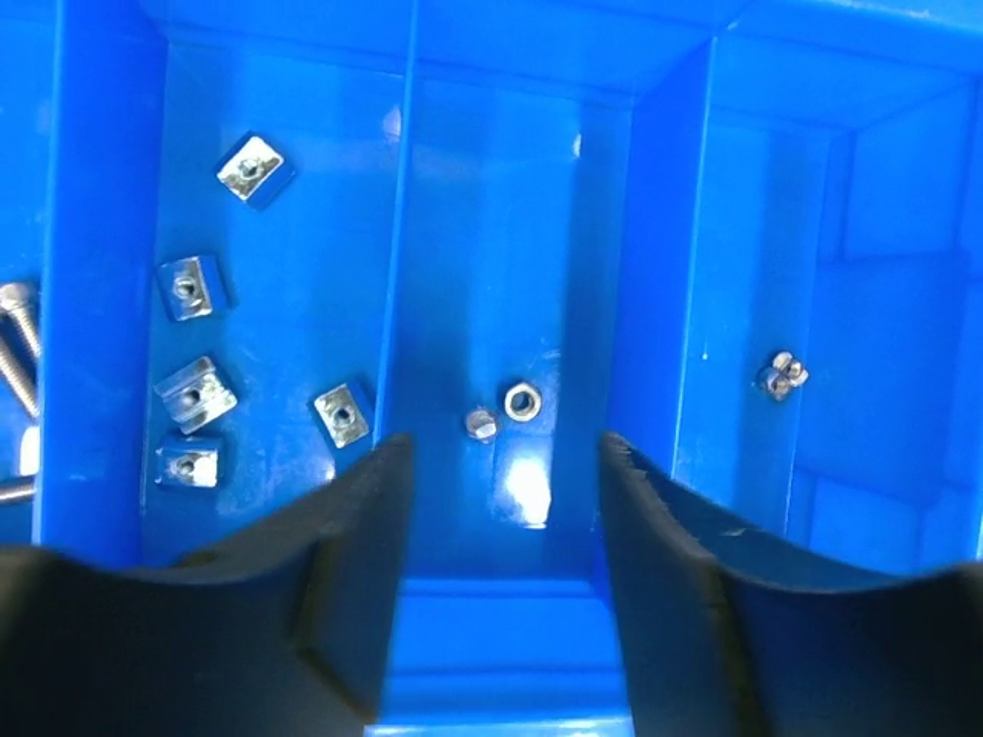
**Question:** Where does the single hex nut lie, in inches, relative to the point between the gripper's closed fingertips? Use camera axes x right, y down, z forward.
**Answer:** (0.3, -0.3, 2.7)

